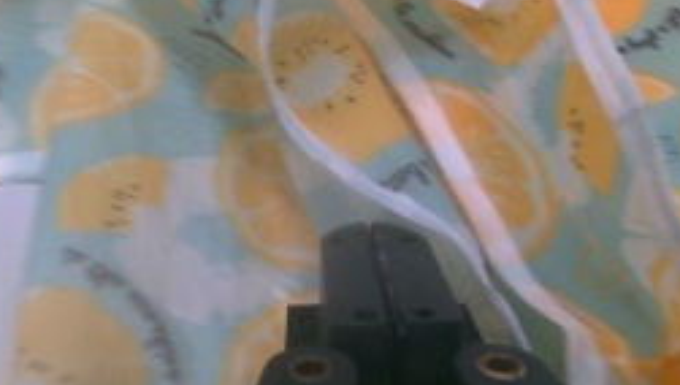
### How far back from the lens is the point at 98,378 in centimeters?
Looking through the camera, the point at 98,378 is about 10 cm away.

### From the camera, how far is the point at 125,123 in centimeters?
From the lens, the point at 125,123 is about 15 cm away.

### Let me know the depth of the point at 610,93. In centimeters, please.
From the lens, the point at 610,93 is about 13 cm away.

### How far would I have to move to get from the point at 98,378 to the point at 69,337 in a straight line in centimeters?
The direct distance between the point at 98,378 and the point at 69,337 works out to 1 cm.

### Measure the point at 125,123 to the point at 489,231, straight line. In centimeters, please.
A string stretched from the point at 125,123 to the point at 489,231 would measure 10 cm.

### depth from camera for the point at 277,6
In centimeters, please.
In this image, the depth of the point at 277,6 is roughly 17 cm.

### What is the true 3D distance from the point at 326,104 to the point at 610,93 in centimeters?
The direct distance between the point at 326,104 and the point at 610,93 works out to 7 cm.

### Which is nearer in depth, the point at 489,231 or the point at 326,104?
In the comparison between the point at 489,231 and the point at 326,104, the closer to the camera is the point at 489,231.

